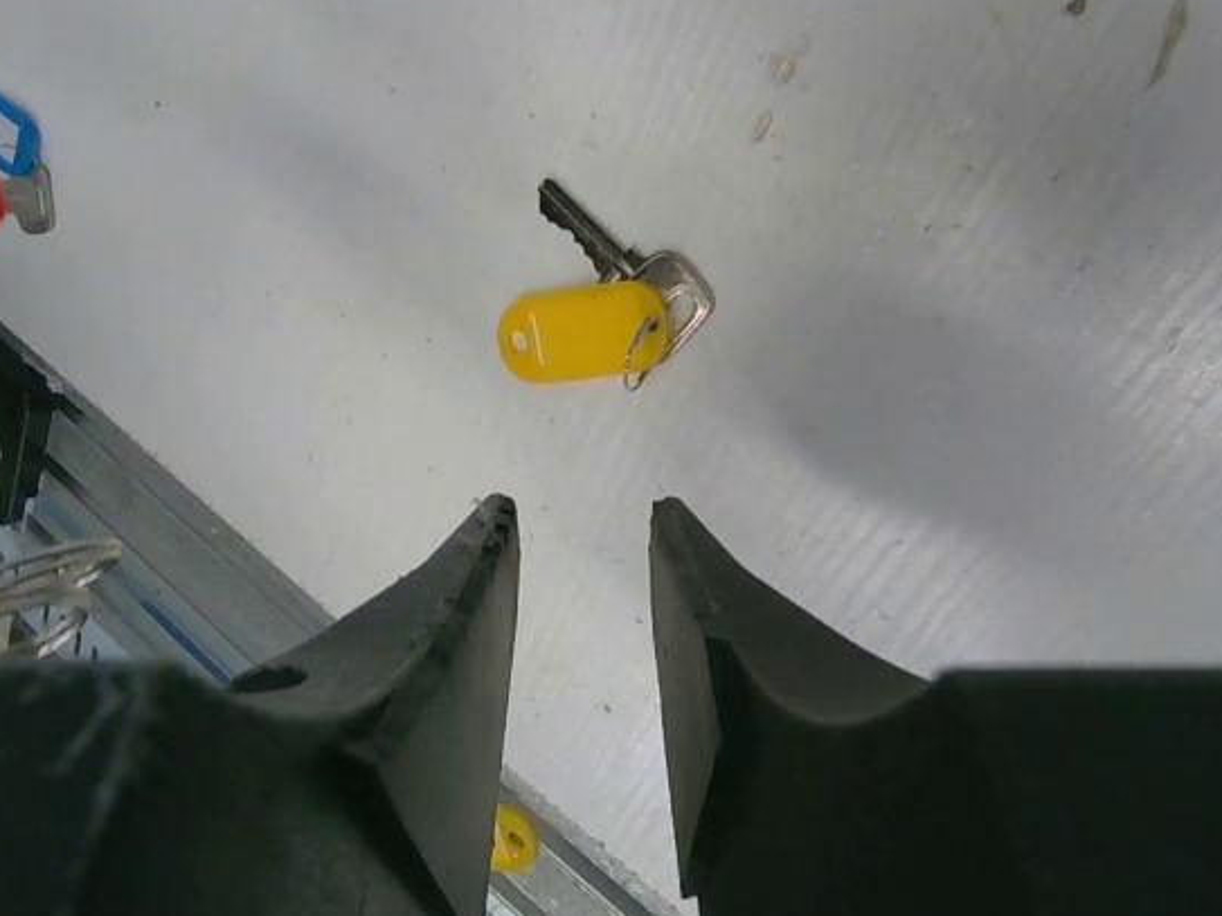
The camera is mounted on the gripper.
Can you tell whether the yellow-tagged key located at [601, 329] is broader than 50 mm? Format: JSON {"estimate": false}
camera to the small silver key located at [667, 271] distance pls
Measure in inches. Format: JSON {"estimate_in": 8}
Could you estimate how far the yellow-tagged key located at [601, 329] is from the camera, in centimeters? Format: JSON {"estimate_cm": 21}
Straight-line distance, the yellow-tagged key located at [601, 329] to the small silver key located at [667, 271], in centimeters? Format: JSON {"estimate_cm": 2}
